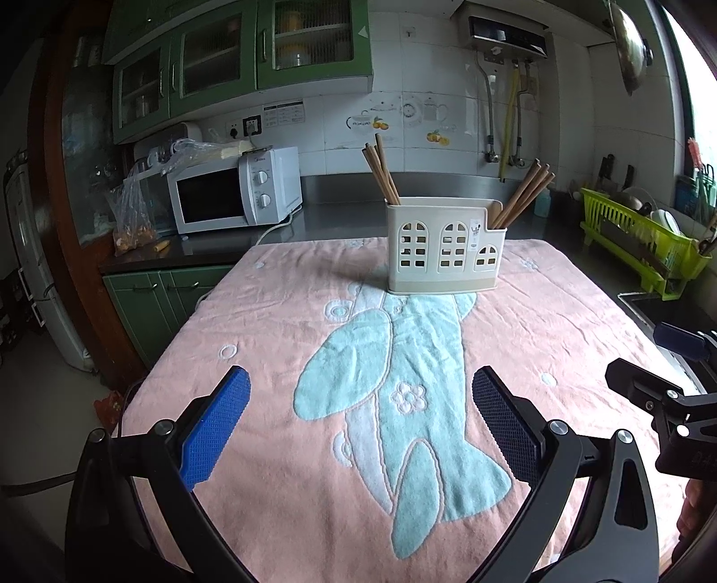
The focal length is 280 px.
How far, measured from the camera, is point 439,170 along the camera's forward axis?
3.558 feet

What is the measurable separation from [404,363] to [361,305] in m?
0.135

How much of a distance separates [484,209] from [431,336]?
202mm

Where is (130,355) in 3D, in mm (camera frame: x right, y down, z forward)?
(-1061, 303, 914)

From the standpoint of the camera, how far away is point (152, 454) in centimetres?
5.0

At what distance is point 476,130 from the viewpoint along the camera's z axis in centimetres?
97.7

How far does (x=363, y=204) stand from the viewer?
1.076 metres

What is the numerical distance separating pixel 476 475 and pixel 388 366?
16.1 cm

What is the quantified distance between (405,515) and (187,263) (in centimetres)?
85.3

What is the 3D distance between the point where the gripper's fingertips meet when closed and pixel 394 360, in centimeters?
19.5

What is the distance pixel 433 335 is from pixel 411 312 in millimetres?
57

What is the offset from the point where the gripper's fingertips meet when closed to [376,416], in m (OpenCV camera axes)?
(0.015, 0.089, 0.120)

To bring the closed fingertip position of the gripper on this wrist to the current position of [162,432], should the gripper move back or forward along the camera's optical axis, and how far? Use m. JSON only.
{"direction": "back", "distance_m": 0.071}

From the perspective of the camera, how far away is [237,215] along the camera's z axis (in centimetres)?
83.2

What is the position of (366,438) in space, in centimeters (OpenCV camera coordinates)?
(0.5, 13.7, 22.9)

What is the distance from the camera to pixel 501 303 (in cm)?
40.3

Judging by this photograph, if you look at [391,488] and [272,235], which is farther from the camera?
[272,235]

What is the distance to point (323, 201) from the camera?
1147 mm

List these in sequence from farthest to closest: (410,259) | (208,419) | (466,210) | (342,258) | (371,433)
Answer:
1. (342,258)
2. (410,259)
3. (466,210)
4. (371,433)
5. (208,419)

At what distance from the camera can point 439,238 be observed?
0.393 metres

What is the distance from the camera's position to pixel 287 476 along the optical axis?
193mm

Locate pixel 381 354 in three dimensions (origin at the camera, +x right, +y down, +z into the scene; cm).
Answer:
(2.4, 7.8, 32.7)

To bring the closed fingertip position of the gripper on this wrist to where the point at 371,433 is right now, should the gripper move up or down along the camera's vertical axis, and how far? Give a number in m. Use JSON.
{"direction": "down", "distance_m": 0.099}

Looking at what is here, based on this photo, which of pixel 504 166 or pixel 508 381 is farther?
pixel 504 166

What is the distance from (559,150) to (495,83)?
395mm

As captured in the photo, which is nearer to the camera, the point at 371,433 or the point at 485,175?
the point at 371,433

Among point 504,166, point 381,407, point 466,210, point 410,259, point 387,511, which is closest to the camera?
point 387,511
